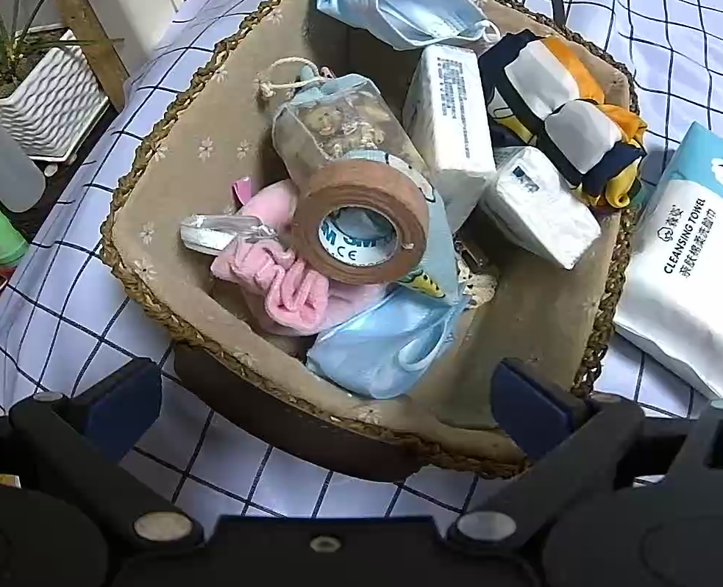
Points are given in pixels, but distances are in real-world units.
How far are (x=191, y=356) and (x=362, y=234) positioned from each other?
0.243 ft

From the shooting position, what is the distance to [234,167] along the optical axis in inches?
9.41

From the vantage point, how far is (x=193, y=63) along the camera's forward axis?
1.057 feet

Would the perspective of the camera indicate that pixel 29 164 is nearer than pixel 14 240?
Yes

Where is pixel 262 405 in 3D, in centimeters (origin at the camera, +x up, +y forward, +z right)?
(-3.8, 18.0, -3.3)

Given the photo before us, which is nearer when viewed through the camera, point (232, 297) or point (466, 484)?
point (232, 297)

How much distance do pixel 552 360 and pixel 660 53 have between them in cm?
28.5

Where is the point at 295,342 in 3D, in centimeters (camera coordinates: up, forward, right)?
(-1.9, 21.3, -2.6)

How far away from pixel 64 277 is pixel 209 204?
0.367ft

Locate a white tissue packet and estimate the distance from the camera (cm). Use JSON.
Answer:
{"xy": [451, 126], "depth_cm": 21.4}

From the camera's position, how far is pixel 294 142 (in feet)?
0.683

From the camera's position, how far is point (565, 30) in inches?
10.15

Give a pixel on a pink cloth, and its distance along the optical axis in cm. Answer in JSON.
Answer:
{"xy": [279, 277], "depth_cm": 18.3}

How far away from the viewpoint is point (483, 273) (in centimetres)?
27.0

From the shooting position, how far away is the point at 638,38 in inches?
13.57

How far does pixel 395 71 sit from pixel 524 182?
0.309 ft

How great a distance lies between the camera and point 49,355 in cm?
26.0

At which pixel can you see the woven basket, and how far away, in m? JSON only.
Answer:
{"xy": [168, 170], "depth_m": 0.196}

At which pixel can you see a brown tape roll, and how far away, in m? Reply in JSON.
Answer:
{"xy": [360, 233], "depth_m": 0.172}

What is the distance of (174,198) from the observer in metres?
0.204

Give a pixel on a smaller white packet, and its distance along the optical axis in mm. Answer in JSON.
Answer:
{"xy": [547, 207], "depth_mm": 213}
